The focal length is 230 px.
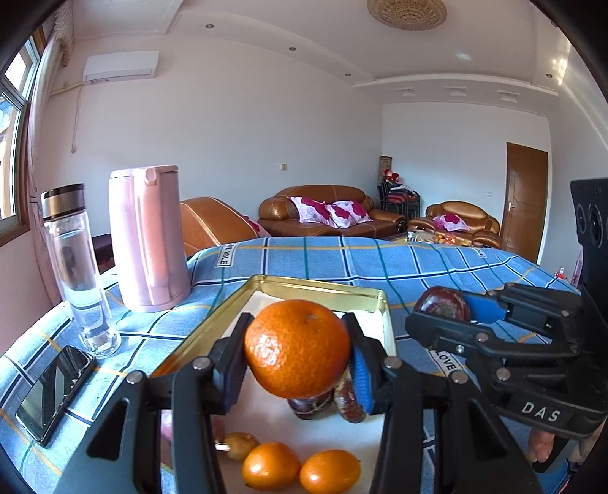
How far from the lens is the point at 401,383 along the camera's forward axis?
6.4 centimetres

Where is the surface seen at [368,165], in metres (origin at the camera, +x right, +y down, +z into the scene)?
(1.367, -1.798, 4.031)

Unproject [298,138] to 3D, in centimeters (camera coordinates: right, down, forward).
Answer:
(1.8, -167.8, 288.8)

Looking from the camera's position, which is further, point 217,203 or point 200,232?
point 217,203

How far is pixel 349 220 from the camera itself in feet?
9.089

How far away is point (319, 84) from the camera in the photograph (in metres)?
2.814

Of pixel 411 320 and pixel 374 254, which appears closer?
pixel 411 320

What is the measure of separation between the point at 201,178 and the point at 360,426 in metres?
2.551

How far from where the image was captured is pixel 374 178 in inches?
166.32

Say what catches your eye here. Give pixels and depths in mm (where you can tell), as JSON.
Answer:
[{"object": "clear bottle", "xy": [78, 266]}, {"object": "glossy dark fruit", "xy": [443, 304], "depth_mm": 118}, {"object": "pink plastic kettle", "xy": [146, 238], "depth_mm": 246}, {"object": "blue checked cloth", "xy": [418, 262], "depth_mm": 443}, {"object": "shallow gold metal tin", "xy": [315, 286], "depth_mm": 330}, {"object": "phone", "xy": [55, 390]}]

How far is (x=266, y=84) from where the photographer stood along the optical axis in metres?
2.312

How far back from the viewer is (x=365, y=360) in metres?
0.079

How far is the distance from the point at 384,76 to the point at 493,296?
4279 mm

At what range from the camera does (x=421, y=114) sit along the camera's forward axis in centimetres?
338.1

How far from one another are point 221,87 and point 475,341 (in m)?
2.907

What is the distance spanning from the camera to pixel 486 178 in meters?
2.846

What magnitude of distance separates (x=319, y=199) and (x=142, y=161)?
220.1 centimetres

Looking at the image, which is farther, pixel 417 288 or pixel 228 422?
pixel 417 288
